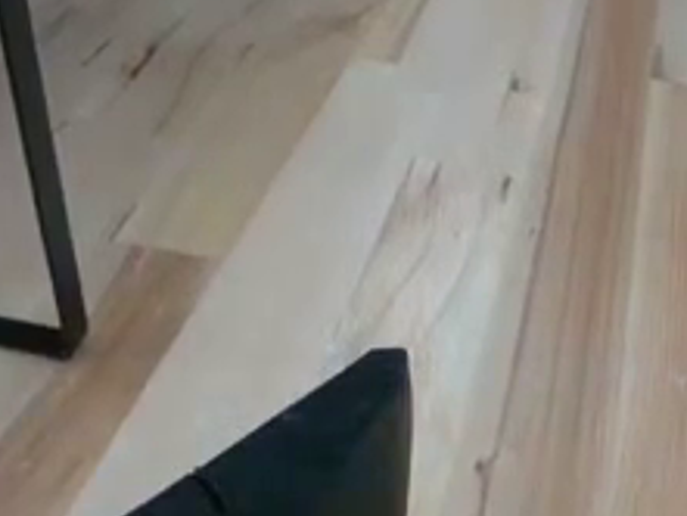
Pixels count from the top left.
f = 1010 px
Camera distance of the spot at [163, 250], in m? 0.343 m.
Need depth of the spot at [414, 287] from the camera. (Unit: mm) 330 mm.
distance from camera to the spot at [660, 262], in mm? 342 mm.
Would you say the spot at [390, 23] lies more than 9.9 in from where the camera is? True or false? True.
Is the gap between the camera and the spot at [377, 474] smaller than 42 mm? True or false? False.
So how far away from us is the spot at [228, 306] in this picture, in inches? 12.7 in.
